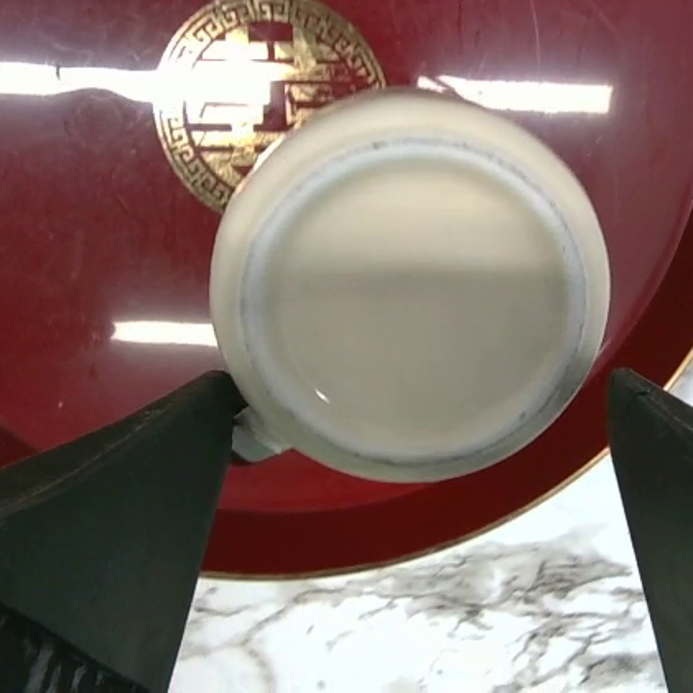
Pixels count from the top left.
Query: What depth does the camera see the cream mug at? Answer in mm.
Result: Somewhere near 126 mm.
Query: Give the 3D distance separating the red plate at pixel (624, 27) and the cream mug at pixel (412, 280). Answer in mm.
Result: Close to 125 mm.
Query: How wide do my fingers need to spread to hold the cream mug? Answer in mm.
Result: Somewhere near 79 mm.
